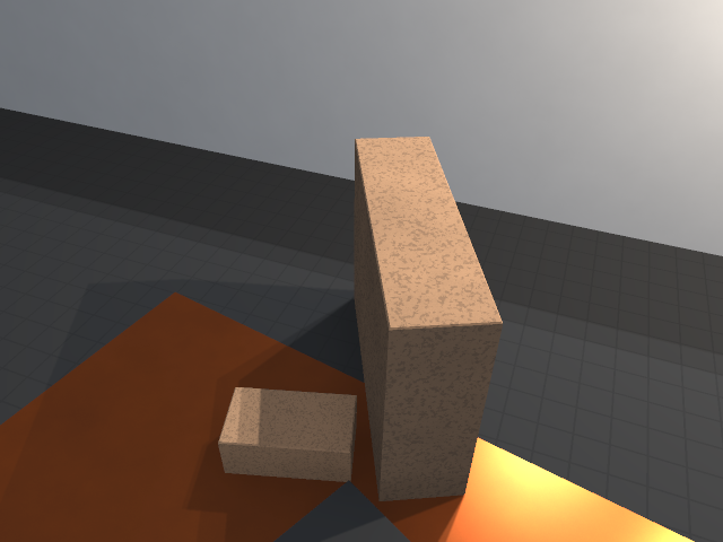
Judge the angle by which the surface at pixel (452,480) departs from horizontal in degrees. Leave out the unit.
90
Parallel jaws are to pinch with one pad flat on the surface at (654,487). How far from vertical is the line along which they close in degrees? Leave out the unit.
0
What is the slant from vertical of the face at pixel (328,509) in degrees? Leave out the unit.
90
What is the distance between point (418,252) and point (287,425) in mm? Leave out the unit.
144
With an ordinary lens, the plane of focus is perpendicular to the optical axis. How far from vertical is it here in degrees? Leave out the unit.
39
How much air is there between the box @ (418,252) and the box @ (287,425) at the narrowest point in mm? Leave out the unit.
9
